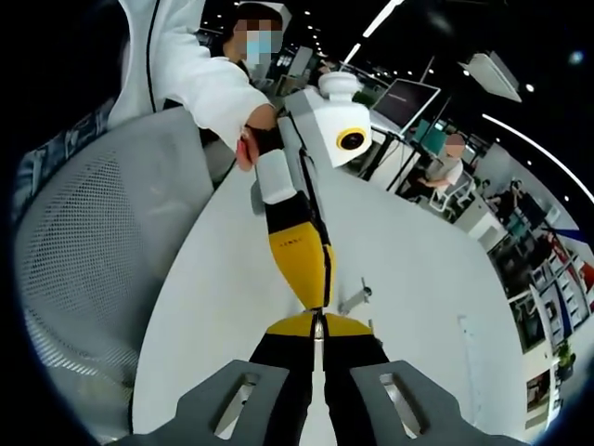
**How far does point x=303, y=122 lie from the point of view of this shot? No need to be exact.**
14 centimetres.

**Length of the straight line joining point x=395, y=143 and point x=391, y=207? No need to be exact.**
166 centimetres.

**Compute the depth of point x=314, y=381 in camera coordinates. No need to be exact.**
18 centimetres.

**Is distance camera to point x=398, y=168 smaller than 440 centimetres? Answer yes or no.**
Yes.

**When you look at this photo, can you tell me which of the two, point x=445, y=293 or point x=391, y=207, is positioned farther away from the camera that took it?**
Point x=391, y=207.

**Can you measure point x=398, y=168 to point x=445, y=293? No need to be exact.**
186 centimetres.

